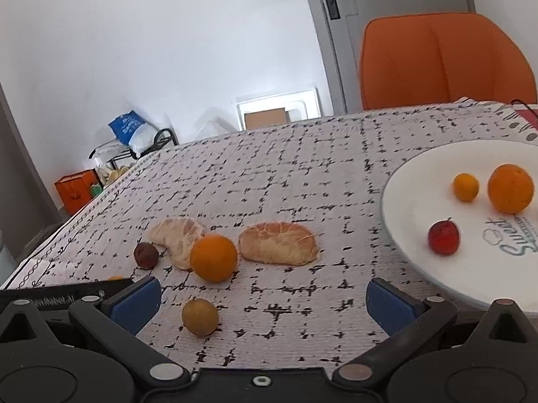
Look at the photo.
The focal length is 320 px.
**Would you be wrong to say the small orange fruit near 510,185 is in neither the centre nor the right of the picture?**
yes

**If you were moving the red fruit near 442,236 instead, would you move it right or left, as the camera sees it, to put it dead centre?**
left

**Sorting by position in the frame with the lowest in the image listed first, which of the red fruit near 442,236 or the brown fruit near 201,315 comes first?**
the brown fruit

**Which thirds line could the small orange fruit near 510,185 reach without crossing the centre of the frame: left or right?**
right

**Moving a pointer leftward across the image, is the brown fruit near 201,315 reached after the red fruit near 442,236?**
yes

